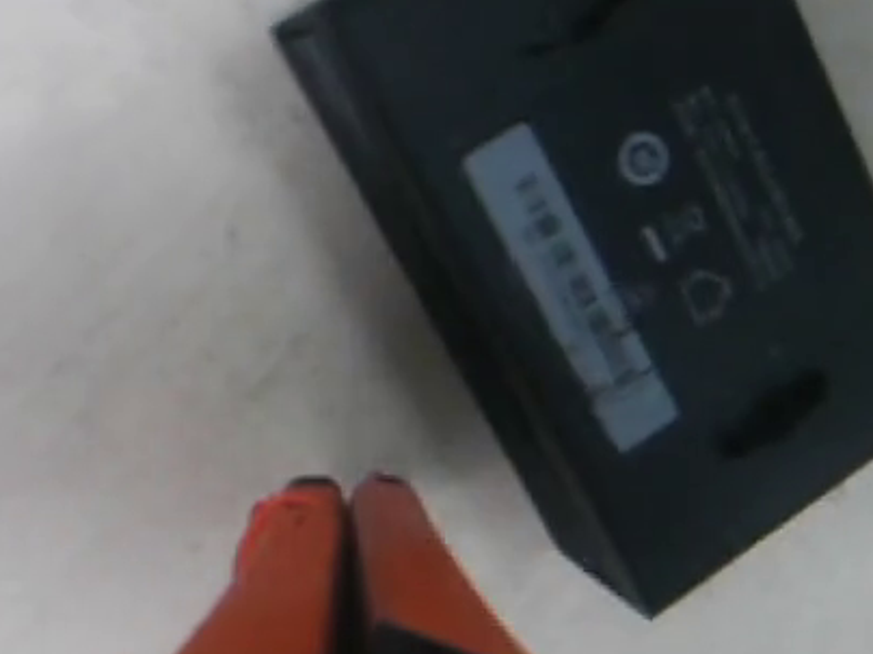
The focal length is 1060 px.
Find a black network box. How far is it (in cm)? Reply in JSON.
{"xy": [580, 109], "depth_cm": 11.3}
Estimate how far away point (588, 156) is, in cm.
11.4
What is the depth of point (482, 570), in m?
0.145
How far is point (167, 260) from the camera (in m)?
0.128
